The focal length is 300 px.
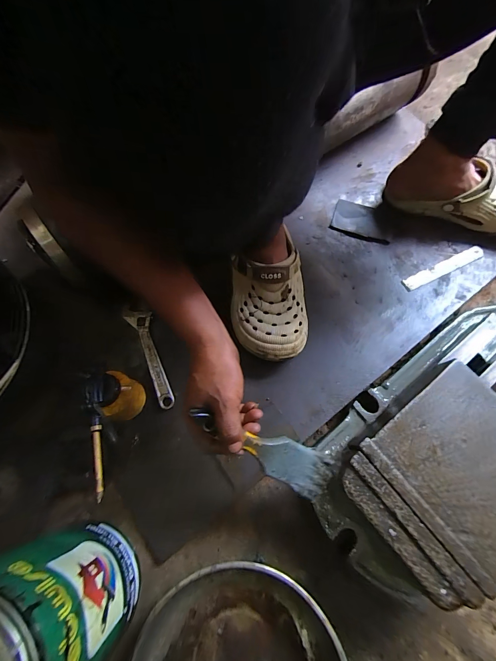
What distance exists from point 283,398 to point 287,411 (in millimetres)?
21

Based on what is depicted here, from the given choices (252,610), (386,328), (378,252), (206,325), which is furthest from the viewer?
(378,252)

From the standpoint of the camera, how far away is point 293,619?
15.25 inches

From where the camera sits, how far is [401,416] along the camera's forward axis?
0.357 meters

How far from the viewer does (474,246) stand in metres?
0.559

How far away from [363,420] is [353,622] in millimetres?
257

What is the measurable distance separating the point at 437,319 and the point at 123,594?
0.599 metres

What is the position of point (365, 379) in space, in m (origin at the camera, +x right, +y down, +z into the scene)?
(0.188, 0.078, 0.479)

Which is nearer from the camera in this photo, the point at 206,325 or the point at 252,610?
the point at 206,325

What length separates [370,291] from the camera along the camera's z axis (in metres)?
0.531

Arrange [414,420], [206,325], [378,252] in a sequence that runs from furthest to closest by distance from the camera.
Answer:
[378,252] > [414,420] > [206,325]

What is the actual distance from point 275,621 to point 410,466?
0.275m

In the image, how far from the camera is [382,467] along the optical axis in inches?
13.30

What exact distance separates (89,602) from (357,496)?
292 millimetres

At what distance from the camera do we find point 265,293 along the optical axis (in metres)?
0.465

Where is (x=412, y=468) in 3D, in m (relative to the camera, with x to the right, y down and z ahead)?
(0.185, 0.156, 0.338)

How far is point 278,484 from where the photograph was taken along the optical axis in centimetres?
43.6

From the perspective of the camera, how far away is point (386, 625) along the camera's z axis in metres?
0.392

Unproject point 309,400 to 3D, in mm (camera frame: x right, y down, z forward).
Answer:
(96, 109, 469)

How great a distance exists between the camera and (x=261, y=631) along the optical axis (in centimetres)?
38.9

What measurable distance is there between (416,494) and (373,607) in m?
0.198

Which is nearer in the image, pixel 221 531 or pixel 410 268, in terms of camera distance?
pixel 221 531

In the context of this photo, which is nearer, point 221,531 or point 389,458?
point 389,458
